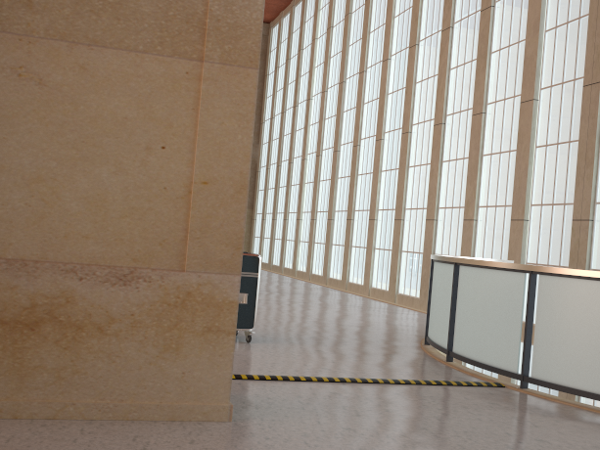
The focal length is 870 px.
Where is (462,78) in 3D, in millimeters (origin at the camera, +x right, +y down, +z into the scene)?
(5671, -5114, 29916)

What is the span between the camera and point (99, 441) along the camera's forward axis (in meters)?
7.54

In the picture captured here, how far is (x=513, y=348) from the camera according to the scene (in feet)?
40.2

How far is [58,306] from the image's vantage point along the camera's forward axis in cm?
829

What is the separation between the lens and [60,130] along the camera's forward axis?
327 inches

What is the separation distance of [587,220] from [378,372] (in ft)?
35.4

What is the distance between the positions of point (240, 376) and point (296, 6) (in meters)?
47.8

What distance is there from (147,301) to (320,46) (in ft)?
139

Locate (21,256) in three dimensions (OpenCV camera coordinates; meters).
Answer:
(-2.56, 0.29, 8.24)

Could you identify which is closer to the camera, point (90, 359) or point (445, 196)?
point (90, 359)

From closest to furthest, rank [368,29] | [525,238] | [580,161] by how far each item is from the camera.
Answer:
[580,161], [525,238], [368,29]

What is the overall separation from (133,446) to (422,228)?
25.6 meters

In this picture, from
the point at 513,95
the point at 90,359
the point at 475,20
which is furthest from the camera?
the point at 475,20

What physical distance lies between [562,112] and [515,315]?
1249 centimetres

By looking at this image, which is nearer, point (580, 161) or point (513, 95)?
point (580, 161)

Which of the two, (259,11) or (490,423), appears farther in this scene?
(490,423)

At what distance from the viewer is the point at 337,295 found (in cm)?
2990

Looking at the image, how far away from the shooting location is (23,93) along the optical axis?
8.24 meters

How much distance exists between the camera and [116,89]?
844 cm

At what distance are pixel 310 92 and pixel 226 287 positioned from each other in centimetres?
4227

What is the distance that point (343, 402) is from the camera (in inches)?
398

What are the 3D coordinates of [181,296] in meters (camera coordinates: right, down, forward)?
(-1.15, 0.70, 8.57)

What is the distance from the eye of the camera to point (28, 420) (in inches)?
322
